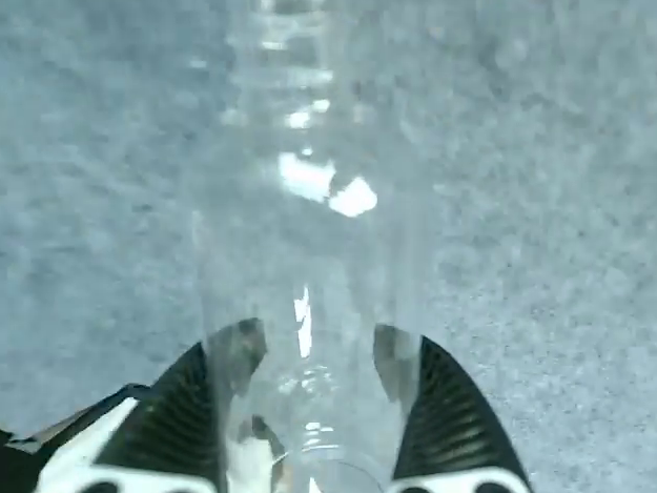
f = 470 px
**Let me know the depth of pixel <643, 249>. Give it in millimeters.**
I'd say 179 mm.

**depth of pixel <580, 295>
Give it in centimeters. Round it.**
It's about 19 cm away.

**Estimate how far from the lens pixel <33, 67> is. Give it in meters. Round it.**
I'd estimate 0.16 m.

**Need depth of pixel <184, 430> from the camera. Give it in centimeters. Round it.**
Around 9 cm.

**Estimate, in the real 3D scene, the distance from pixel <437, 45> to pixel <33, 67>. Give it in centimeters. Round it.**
Roughly 14 cm.

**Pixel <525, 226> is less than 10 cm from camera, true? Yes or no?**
no

